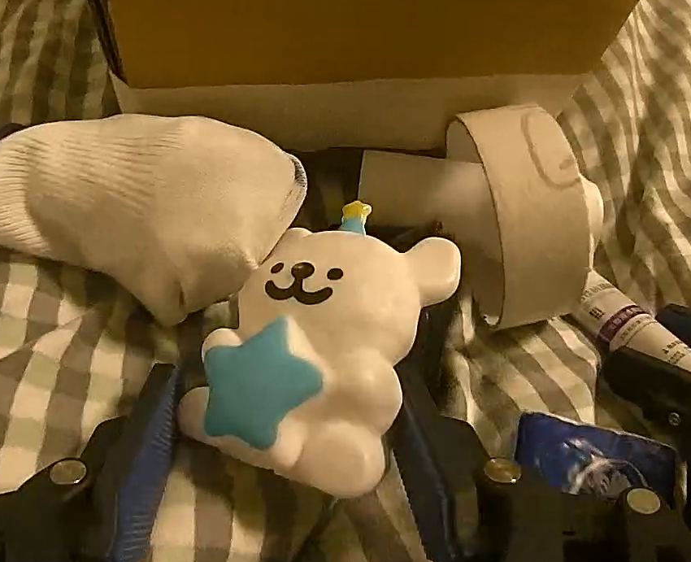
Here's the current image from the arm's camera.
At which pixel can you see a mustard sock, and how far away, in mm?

I can't spot any mustard sock.

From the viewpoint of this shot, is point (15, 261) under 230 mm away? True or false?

True

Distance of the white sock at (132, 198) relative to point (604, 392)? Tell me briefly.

Roughly 161 mm in a straight line.

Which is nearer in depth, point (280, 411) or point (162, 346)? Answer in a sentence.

Point (280, 411) is closest.

